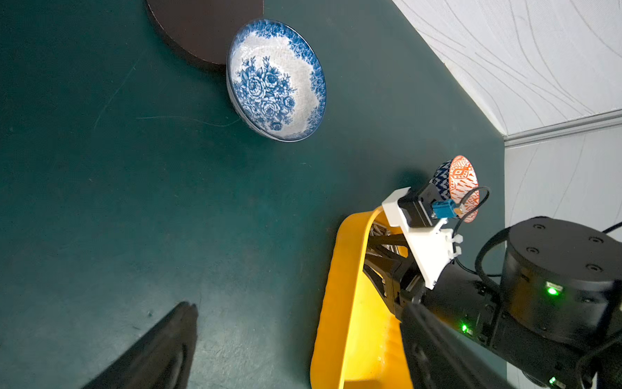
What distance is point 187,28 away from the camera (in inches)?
8.44

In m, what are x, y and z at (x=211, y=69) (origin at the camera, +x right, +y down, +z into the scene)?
(-0.105, -0.123, 0.237)

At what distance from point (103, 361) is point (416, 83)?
0.581m

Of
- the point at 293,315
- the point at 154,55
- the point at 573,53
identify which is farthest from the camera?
the point at 573,53

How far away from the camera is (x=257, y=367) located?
0.817ft

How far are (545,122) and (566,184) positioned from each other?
6.70 inches

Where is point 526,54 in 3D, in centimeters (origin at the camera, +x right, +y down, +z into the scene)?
(46.6, -28.5, 51.8)

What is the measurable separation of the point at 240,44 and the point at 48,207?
0.652 feet

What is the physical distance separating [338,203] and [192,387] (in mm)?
239

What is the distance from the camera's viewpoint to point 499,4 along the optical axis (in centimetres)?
44.4

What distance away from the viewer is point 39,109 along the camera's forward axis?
16.5 centimetres

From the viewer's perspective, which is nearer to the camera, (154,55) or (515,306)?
(515,306)

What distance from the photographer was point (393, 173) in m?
0.407

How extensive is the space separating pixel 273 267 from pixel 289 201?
7.4cm

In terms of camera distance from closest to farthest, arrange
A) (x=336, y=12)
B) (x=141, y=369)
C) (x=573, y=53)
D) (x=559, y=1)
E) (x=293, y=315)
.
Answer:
(x=141, y=369) < (x=293, y=315) < (x=336, y=12) < (x=559, y=1) < (x=573, y=53)

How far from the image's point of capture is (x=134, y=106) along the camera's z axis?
7.87 inches

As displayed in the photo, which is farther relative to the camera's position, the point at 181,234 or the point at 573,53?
the point at 573,53

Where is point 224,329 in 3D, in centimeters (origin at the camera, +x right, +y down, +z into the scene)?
(-8.6, 12.4, 23.2)

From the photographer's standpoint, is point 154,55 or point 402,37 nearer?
point 154,55

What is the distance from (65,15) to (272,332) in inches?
13.04

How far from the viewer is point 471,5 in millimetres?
455

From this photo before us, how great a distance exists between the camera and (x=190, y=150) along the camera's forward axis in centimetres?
22.5

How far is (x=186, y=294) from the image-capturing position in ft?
0.703
